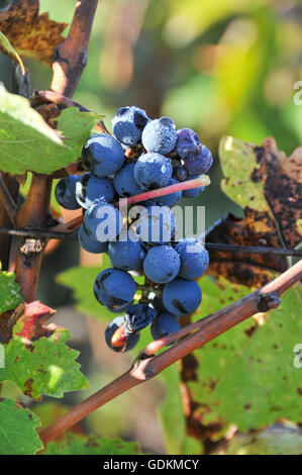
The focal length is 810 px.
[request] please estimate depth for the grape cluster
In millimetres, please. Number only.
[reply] 262
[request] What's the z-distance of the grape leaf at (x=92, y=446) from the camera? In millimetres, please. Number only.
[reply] 343
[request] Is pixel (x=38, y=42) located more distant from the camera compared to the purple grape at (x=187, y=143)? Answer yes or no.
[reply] Yes
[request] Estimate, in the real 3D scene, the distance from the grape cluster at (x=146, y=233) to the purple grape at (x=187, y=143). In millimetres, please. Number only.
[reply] 33
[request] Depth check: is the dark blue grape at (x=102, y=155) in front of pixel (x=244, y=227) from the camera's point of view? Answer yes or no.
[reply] Yes
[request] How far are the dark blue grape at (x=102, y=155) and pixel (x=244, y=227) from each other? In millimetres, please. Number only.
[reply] 88
